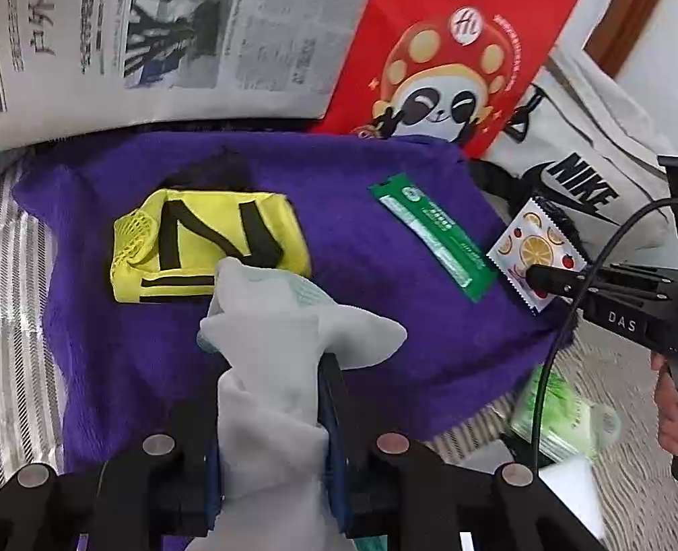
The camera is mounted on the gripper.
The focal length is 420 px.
The actual distance between the surface at column 270, row 477 and the surface at column 565, row 77 is close to 46.6 cm.
When the surface at column 126, row 177 and the surface at column 66, row 263 are compared by distance to the camera, the closer is the surface at column 66, row 263.
The camera sees the surface at column 495, row 316 at a depth of 30.5 cm.
Looking through the camera, the surface at column 565, row 77 is about 36.6 cm away.
Along the camera's viewing axis, the surface at column 326, row 174 is 31.5 cm out.
